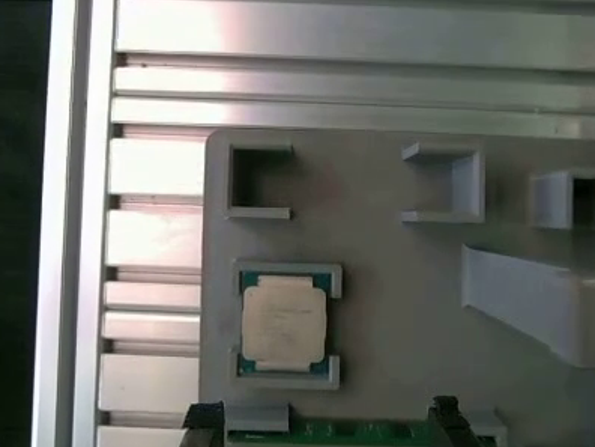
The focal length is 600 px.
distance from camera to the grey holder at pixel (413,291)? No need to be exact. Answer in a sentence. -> It's roughly 13 in from the lens.
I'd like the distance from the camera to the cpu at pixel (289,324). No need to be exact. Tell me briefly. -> 12 in from the camera.
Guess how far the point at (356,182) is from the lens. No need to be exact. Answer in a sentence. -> It's roughly 13 in from the lens.
